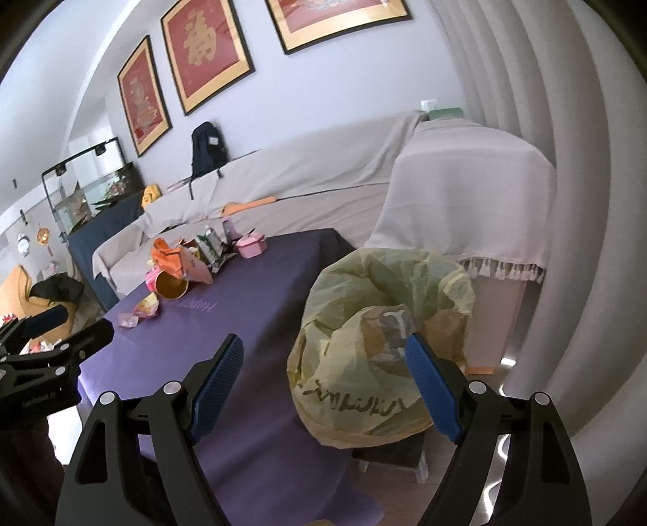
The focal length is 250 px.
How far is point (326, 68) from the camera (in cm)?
97.0
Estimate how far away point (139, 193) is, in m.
1.90
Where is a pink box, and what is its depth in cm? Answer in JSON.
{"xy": [252, 245], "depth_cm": 52.8}
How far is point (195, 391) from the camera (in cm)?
6.9
